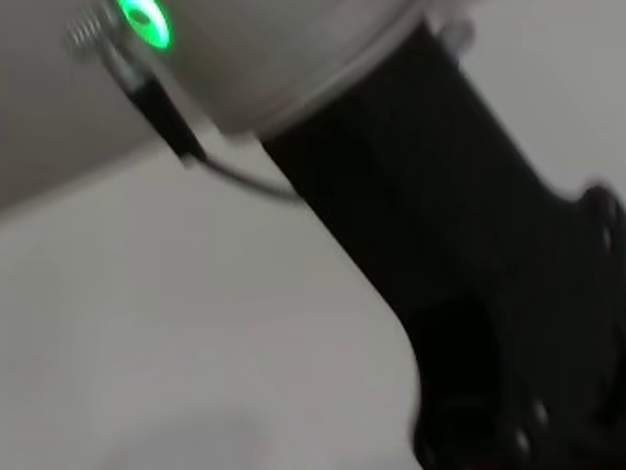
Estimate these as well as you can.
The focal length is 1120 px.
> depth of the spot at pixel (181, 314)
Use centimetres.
54.6
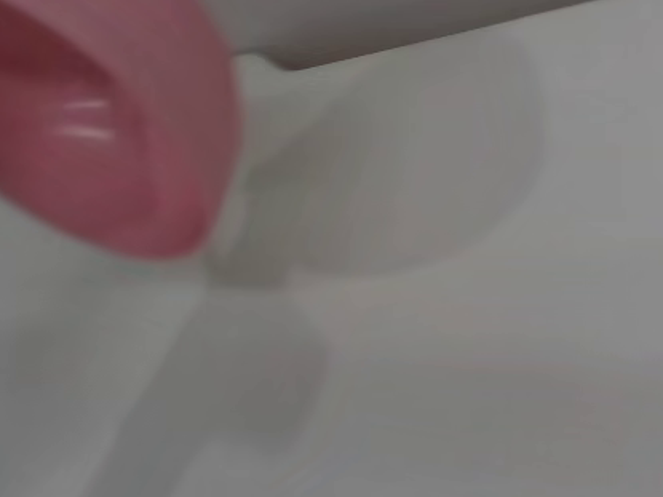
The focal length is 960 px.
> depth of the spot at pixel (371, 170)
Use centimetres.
45.0
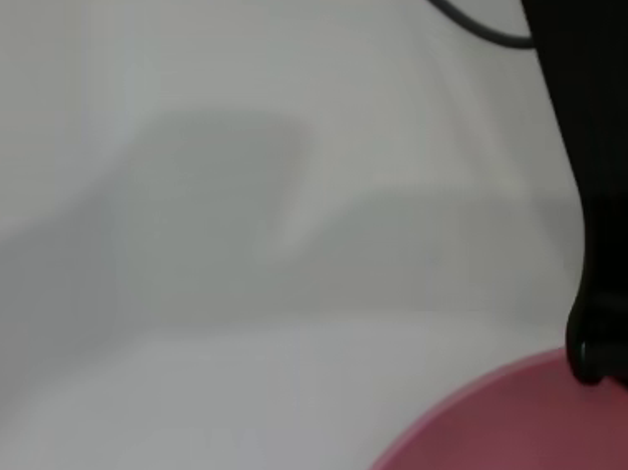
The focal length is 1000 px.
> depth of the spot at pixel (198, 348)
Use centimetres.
37.7
